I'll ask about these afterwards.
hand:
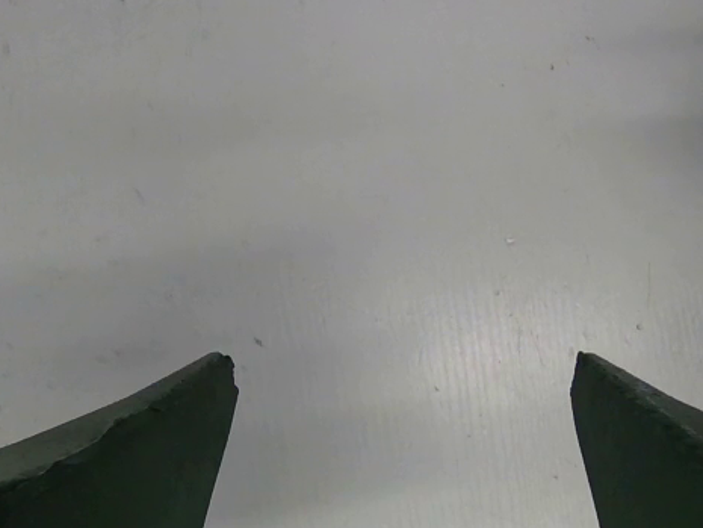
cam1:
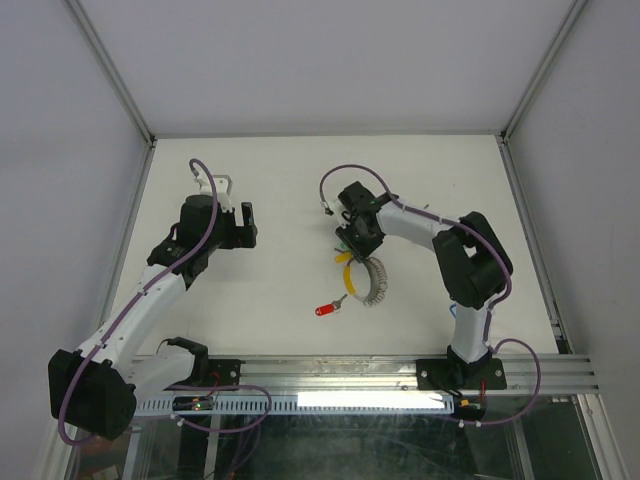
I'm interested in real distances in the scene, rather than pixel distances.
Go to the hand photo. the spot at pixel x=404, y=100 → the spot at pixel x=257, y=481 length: 202 mm
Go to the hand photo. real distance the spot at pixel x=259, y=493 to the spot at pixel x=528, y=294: 164 mm
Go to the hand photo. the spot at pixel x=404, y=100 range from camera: 306 mm
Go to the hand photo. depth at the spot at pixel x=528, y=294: 296 mm
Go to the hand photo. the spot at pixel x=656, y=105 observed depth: 311 mm
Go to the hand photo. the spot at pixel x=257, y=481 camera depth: 281 mm
